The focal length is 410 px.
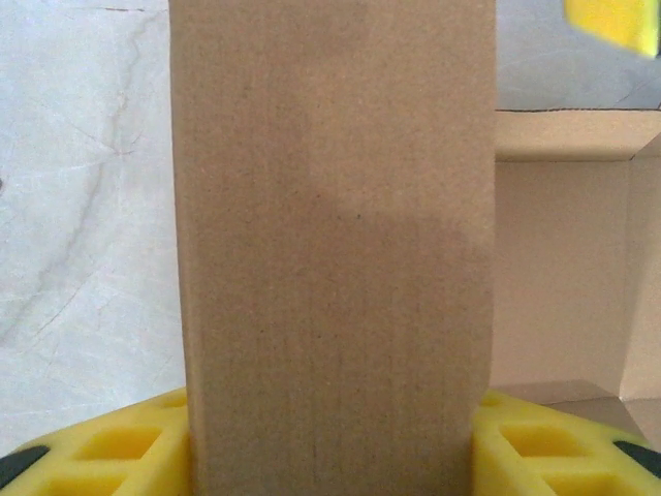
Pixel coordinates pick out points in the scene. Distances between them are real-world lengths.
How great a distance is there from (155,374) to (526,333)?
0.663 ft

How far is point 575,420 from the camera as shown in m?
0.070

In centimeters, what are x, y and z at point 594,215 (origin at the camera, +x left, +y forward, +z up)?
(-15.6, 23.2, 2.0)

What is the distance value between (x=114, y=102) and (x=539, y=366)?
0.267 m

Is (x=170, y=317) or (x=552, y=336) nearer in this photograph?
(x=170, y=317)

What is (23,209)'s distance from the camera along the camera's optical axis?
0.634 ft

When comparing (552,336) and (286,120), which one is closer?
(286,120)

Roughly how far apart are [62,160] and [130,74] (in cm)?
5.3

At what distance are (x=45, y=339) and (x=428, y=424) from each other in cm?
20.6

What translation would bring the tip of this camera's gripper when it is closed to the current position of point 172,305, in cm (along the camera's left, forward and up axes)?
(7.8, 11.3, 0.7)

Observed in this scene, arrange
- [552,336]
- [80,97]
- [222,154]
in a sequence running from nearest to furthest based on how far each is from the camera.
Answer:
[222,154] → [80,97] → [552,336]

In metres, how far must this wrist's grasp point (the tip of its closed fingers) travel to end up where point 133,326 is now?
0.147

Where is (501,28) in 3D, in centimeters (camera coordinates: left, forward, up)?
(-9.7, 22.0, 12.1)

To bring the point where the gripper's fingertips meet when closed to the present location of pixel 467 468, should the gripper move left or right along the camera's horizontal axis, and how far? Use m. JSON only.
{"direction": "right", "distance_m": 0.024}

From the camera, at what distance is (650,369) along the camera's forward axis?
24.3 cm

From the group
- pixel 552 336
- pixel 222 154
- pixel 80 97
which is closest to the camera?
pixel 222 154

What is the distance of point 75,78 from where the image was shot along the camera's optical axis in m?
0.193

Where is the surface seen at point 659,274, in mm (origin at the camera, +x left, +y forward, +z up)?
(-201, 241, -15)

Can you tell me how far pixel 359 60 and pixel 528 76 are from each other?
21.3cm

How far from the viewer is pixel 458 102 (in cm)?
5.6

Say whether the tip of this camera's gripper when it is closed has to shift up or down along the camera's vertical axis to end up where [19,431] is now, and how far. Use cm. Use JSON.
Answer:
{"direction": "down", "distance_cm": 5.5}

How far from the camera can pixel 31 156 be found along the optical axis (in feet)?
0.632

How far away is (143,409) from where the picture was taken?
76mm

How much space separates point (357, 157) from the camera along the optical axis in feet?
0.183

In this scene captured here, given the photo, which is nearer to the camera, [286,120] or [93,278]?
[286,120]

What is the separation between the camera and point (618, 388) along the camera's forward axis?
0.788ft

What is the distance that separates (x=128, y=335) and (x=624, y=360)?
281mm
